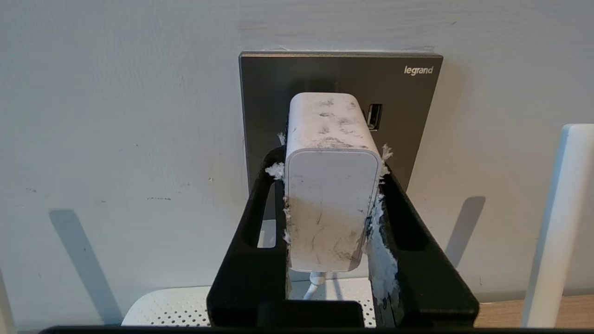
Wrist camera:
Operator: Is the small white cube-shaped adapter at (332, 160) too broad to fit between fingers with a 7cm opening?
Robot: Nope
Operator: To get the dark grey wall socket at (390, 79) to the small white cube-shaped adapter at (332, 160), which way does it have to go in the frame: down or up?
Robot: Down
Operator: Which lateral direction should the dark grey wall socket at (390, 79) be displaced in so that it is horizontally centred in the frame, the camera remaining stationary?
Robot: Left
